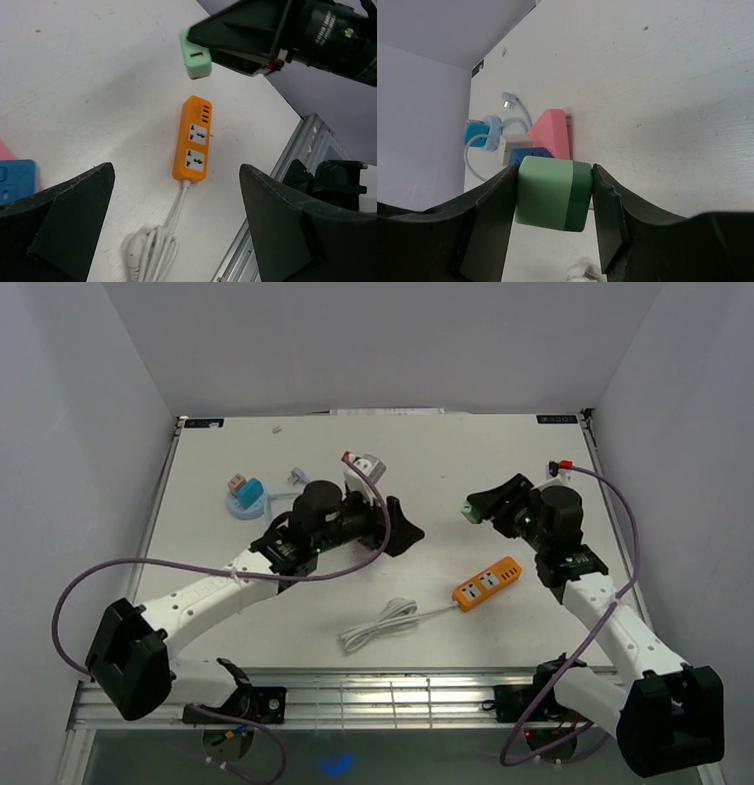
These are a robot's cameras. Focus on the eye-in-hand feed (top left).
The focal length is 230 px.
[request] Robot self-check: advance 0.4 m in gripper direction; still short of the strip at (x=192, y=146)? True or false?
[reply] false
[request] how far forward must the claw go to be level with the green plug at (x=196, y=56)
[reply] 0.124 m.
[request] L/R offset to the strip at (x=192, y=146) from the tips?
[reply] Estimate: 0.018 m right.
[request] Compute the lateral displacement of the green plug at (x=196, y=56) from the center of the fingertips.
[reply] Estimate: 0.016 m right.
